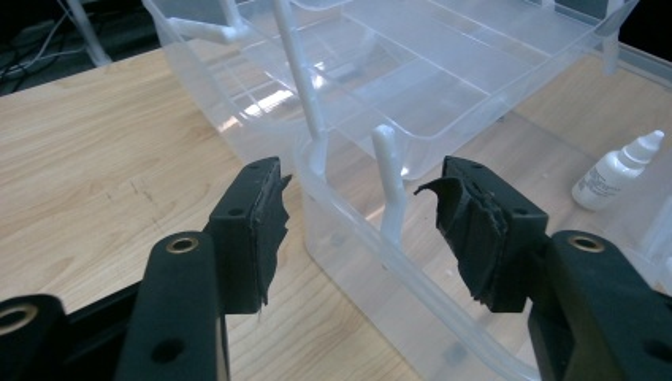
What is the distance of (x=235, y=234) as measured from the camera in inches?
3.10

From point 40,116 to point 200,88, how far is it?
206mm

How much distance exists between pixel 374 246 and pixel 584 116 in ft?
1.284

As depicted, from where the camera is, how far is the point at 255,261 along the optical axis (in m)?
0.081

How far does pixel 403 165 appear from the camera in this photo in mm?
166

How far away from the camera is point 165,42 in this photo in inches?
11.21

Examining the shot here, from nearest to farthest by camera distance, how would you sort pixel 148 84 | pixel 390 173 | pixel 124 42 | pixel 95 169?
pixel 390 173, pixel 95 169, pixel 148 84, pixel 124 42

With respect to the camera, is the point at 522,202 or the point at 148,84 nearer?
the point at 522,202

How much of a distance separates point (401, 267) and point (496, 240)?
8.6cm

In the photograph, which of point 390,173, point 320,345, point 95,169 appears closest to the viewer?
point 390,173

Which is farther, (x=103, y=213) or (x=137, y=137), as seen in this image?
(x=137, y=137)

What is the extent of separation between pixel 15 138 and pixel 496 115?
42.5 cm

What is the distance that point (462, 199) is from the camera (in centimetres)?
9.2

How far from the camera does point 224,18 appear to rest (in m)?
0.205

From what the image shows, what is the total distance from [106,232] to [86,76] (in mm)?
235

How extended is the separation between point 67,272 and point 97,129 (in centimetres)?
16.1

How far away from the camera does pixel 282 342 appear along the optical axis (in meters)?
0.231

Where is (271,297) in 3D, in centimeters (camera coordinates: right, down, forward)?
(-4.7, 7.8, 25.0)

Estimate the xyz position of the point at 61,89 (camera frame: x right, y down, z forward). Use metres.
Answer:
(-0.308, -0.113, 0.382)

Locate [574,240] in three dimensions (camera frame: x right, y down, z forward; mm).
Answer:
(50, 11, 72)

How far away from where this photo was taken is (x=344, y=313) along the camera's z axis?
246mm

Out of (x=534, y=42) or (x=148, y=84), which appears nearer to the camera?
(x=534, y=42)

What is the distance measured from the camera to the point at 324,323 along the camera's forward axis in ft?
0.791
